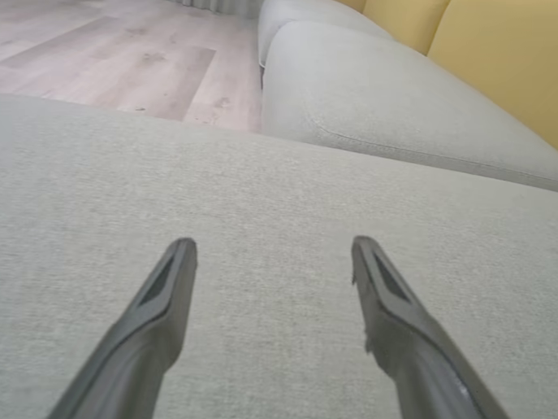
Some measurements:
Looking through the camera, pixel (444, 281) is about 0.28 m away.
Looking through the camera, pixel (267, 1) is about 2.37 m away.
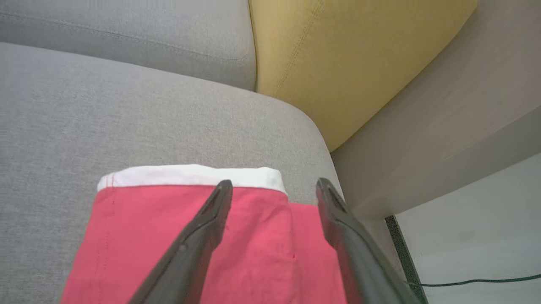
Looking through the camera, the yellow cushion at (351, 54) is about 0.37 m away.
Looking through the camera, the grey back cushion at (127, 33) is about 0.37 m away.
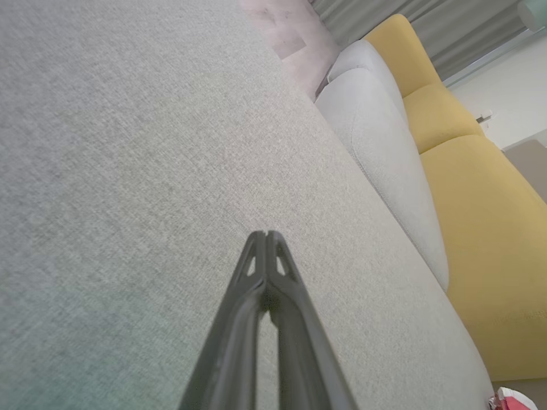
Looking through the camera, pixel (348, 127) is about 0.73 m away.
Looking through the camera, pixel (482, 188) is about 1.10 m away.
